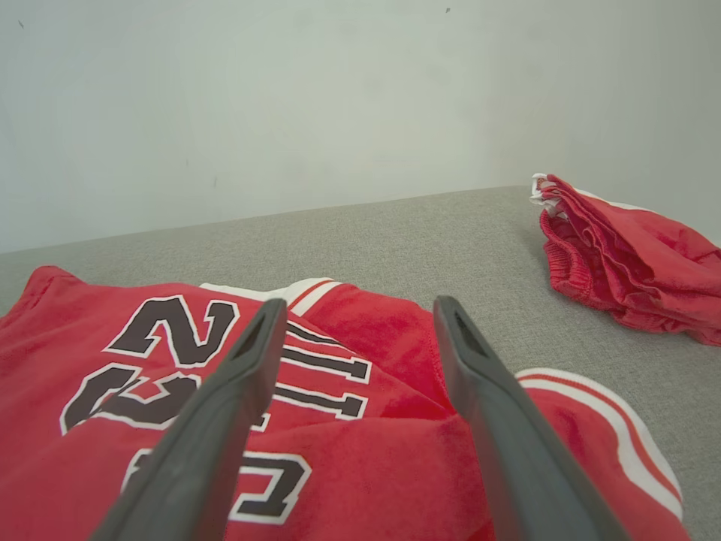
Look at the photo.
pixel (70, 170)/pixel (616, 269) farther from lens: pixel (70, 170)
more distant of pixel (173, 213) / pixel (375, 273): pixel (173, 213)
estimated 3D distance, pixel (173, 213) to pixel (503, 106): 0.56 m
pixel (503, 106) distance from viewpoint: 0.60 m
